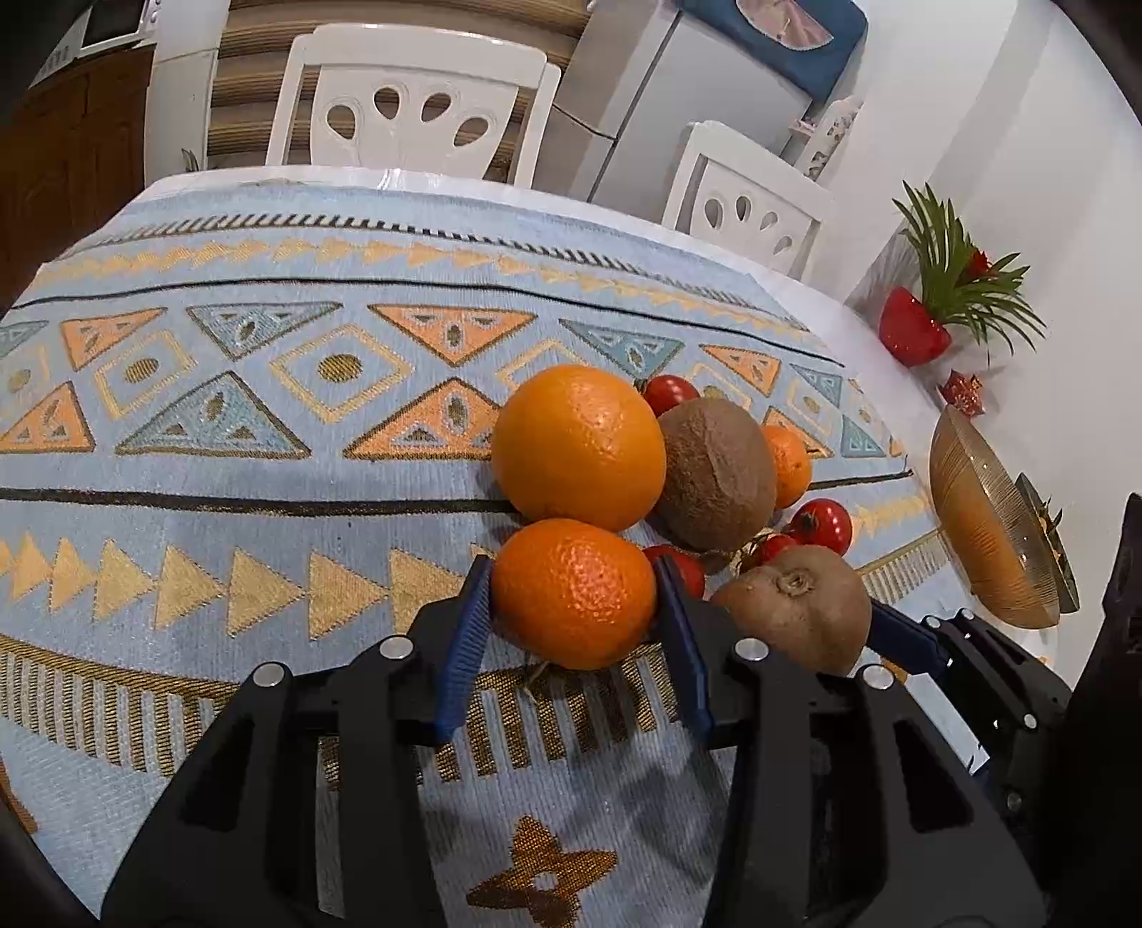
The width of the small orange at x=572, y=587 is 4.3 centimetres.
Comparing the kiwi at x=719, y=494 and the small orange at x=572, y=587, the more distant object is the kiwi.
From where the picture was taken, the small red tomato at x=822, y=523 is about 18.0 centimetres away.
